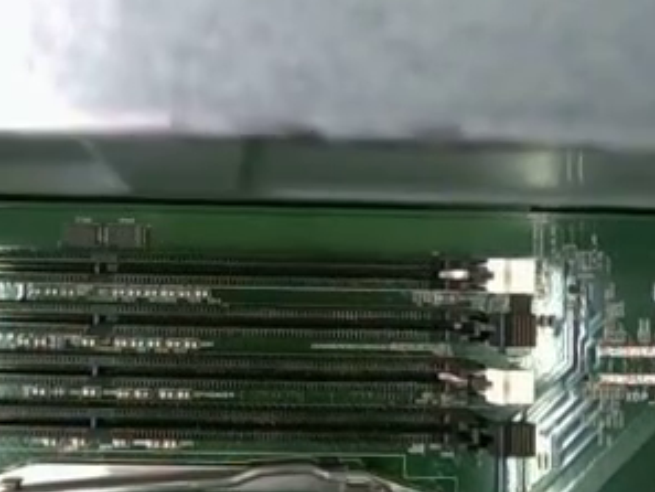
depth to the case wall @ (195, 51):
0.031 meters
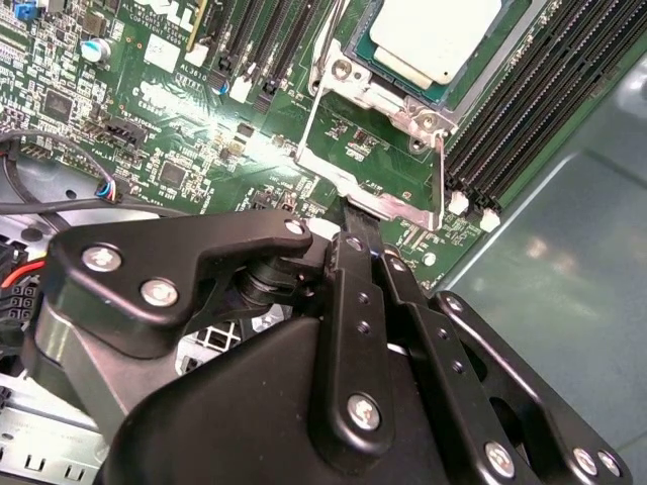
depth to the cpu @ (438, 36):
0.164 meters
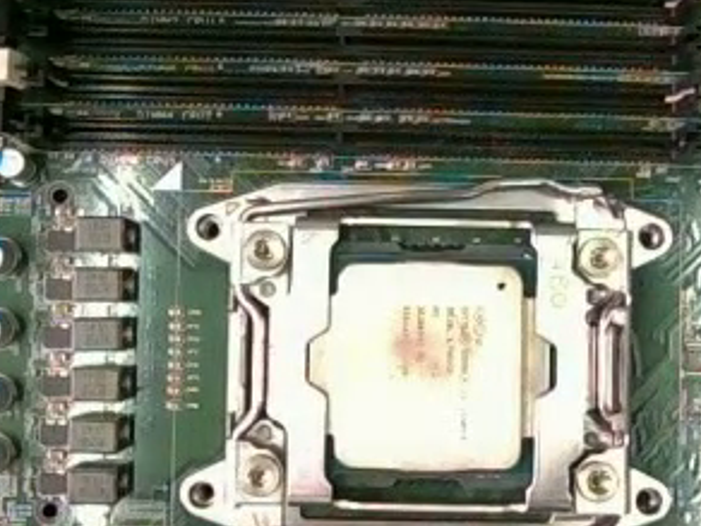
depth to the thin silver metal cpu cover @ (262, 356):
0.197 meters
